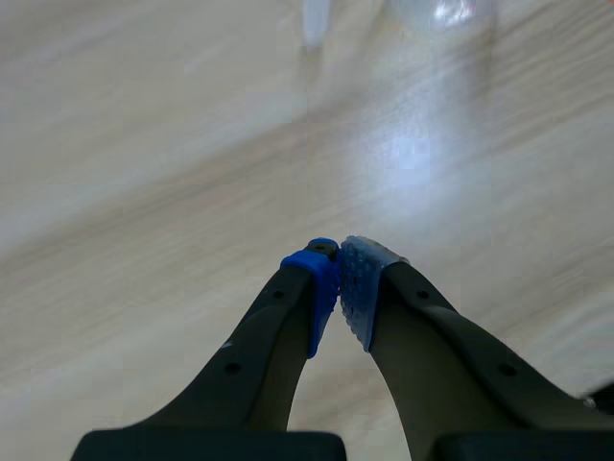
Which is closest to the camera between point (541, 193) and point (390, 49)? point (541, 193)
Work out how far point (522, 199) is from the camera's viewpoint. 20.2 centimeters
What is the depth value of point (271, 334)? 7.8 centimeters
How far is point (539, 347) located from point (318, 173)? 14.4 centimeters
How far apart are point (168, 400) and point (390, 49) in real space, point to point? 24.2 centimeters
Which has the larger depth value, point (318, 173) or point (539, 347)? point (318, 173)
